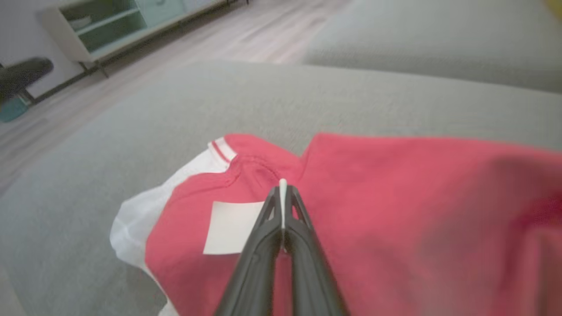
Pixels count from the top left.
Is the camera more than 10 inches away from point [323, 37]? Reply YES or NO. YES
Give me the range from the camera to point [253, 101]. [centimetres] roughly 32.5 centimetres
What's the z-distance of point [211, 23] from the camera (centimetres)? roughly 250.6 centimetres
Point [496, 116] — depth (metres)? roughly 0.220 metres
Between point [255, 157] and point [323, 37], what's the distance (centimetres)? roughly 52.0 centimetres
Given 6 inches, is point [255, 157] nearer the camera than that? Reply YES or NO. NO
